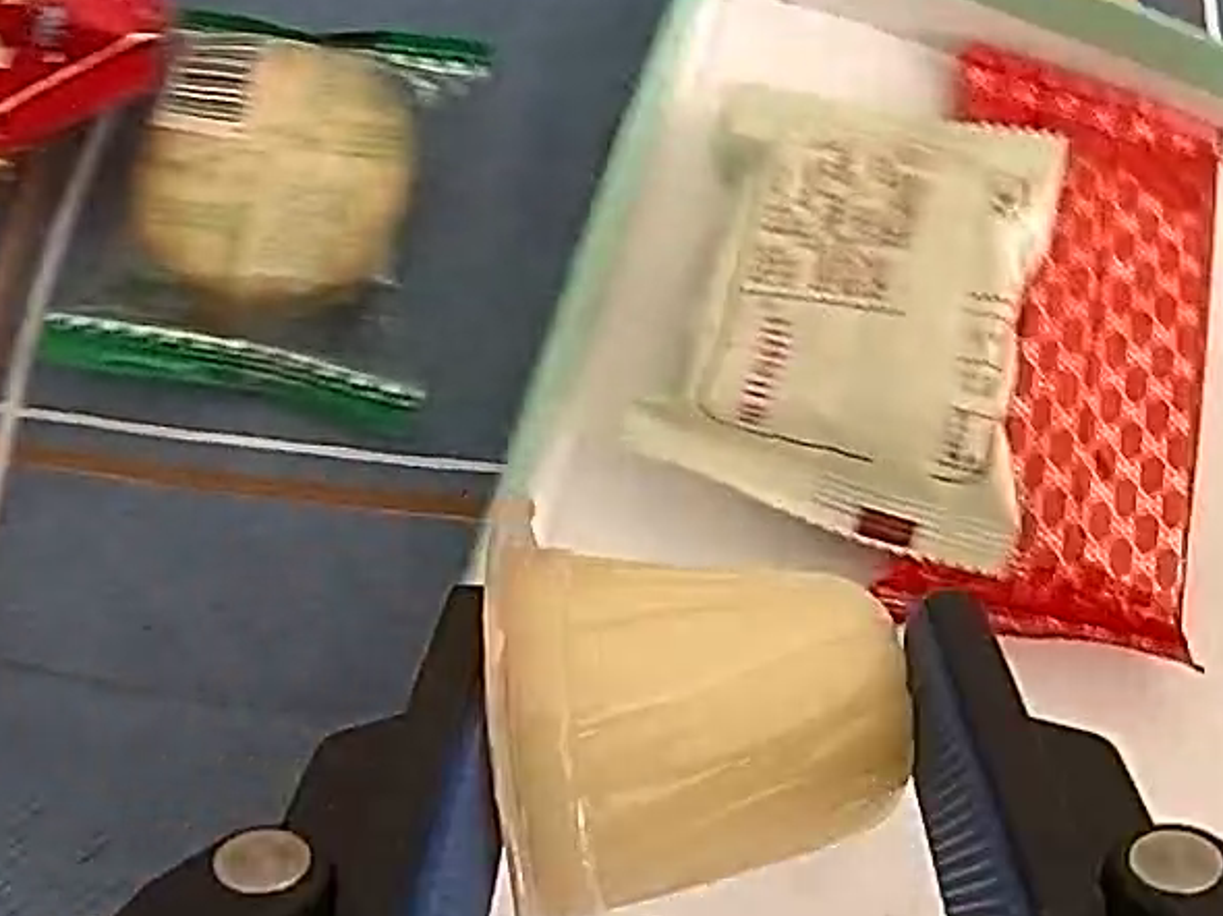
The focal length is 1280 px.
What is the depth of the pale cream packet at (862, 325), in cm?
20.8
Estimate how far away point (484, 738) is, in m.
0.10
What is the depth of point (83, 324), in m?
0.20
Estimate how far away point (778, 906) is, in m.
0.19
